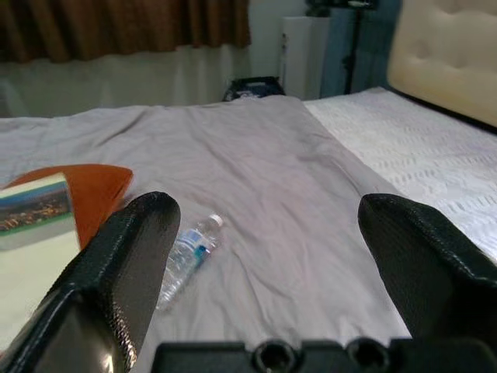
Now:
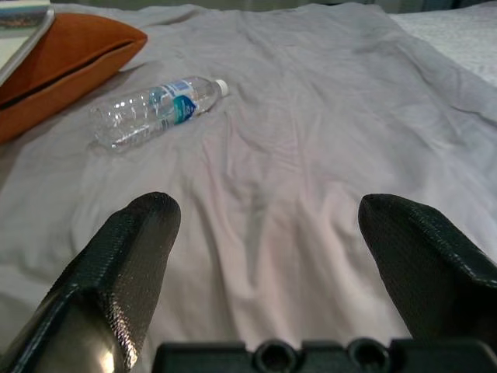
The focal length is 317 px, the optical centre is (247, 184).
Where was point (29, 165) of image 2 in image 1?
hidden
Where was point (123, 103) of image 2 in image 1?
hidden
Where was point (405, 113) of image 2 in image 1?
[359, 234]
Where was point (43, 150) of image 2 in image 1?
hidden
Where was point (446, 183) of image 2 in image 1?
hidden
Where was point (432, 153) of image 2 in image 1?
hidden
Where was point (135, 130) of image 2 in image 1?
[174, 287]
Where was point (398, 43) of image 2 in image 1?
[332, 156]
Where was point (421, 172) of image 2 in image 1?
[386, 293]
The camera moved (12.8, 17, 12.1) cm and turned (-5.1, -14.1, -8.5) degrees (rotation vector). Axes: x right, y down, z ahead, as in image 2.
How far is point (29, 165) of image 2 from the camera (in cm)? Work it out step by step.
In image 1: hidden, so can't triangulate
Depth by eye: about 35.6 cm
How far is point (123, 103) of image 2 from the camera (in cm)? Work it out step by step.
In image 1: hidden, so can't triangulate
Depth by eye: about 39.3 cm
